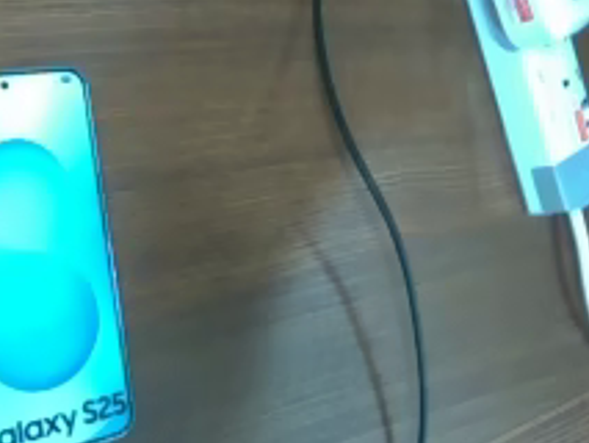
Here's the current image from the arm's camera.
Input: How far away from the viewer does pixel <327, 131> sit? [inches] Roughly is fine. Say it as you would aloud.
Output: seventeen inches
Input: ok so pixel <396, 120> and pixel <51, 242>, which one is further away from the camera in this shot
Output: pixel <396, 120>
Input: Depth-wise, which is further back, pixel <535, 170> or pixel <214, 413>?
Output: pixel <535, 170>
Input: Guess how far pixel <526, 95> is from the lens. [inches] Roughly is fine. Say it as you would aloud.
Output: twenty inches
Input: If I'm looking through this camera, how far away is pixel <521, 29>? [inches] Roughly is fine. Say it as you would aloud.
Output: nineteen inches
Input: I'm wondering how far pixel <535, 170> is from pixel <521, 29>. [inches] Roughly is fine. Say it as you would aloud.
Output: three inches
